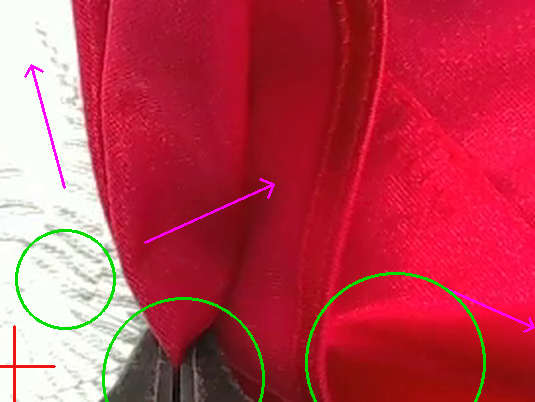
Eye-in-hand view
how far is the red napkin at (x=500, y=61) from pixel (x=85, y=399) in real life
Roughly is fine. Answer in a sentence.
The distance from pixel (x=85, y=399) to the red napkin at (x=500, y=61) is 105mm.
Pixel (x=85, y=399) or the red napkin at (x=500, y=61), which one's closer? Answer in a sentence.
Between the red napkin at (x=500, y=61) and pixel (x=85, y=399), the one closer to the camera is the red napkin at (x=500, y=61).
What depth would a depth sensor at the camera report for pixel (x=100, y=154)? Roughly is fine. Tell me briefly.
The z-distance from the camera to pixel (x=100, y=154) is 128mm.
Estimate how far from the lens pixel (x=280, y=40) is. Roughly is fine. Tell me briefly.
The z-distance from the camera to pixel (x=280, y=40) is 127mm.
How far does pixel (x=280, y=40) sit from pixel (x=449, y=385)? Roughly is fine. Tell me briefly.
The real-world distance between pixel (x=449, y=385) and pixel (x=280, y=40) is approximately 69mm.
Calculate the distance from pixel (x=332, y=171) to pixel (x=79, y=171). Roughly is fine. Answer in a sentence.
The actual distance between pixel (x=332, y=171) and pixel (x=79, y=171) is close to 49mm.
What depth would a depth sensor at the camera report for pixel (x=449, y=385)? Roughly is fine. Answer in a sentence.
From where the picture was taken, pixel (x=449, y=385) is about 142mm away.
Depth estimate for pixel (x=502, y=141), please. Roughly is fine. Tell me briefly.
From the lens, pixel (x=502, y=141) is about 138mm away.
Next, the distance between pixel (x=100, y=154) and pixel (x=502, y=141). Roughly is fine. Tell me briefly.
The distance of pixel (x=100, y=154) from pixel (x=502, y=141) is about 69mm.
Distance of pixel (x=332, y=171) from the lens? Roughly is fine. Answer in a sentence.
Seen from the camera, pixel (x=332, y=171) lies at a depth of 131mm.
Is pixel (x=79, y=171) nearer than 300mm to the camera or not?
Yes.
